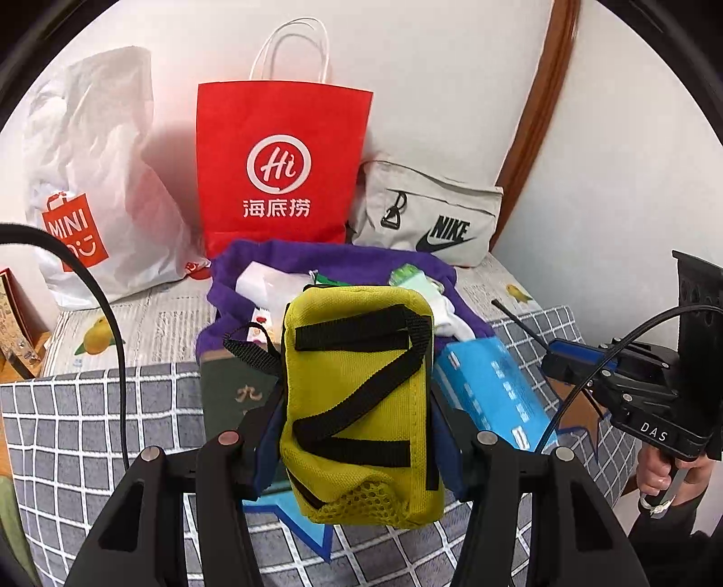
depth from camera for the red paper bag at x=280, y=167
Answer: I'd estimate 32.1 cm.
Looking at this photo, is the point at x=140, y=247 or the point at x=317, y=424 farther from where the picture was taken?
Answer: The point at x=140, y=247 is further.
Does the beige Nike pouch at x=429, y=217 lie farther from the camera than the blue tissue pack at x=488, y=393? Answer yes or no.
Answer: Yes
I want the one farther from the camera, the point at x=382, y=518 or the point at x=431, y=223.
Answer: It's the point at x=431, y=223.
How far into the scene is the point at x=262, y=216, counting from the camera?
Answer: It's 36.4 cm away.
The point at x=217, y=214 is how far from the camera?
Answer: Its depth is about 34.3 cm.
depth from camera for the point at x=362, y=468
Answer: 9.3 cm, roughly.
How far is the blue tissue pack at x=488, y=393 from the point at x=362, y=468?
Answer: They're about 20.9 cm apart.
